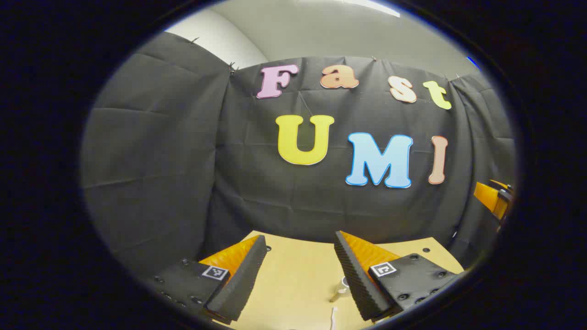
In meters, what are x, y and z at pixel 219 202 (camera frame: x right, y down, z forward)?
(-0.596, 0.319, 1.058)

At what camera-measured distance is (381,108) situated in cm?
77.0

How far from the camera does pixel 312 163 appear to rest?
906mm

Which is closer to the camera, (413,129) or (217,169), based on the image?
(413,129)

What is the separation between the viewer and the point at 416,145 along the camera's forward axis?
0.702 metres

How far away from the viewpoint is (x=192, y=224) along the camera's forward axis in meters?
0.832

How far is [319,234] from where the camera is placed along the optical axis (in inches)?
35.03

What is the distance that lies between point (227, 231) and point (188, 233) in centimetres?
35.5

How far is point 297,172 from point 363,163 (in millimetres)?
421

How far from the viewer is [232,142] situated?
101.5cm

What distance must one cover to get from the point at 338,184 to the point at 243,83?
118.4 cm

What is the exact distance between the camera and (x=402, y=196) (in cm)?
73.3

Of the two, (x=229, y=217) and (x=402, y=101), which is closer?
(x=402, y=101)

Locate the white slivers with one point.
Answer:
(332,316)

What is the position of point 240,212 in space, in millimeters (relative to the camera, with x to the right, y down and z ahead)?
(-402, 391, 1020)

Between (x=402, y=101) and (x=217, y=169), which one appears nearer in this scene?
(x=402, y=101)

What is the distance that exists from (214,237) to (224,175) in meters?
0.652

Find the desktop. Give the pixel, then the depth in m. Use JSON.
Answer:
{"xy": [293, 275], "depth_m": 0.463}

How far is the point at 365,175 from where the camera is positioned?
81.1cm
